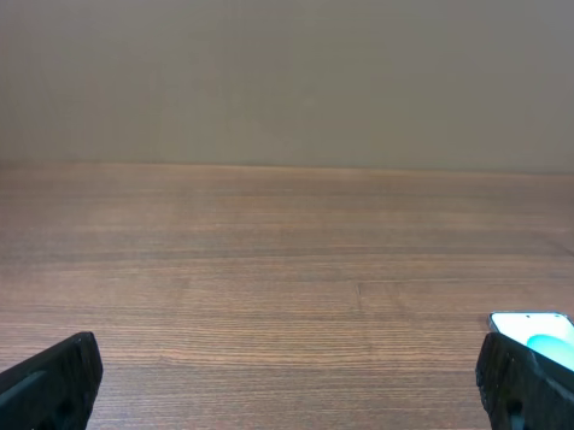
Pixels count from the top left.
Q1. Exercise: find the lateral displacement from the fingertips to the phone. [centimetres]
A1. 21.0 right

Q2. What's the depth of the phone in this frame? [centimetres] Leave out the unit.
A2. 32.6

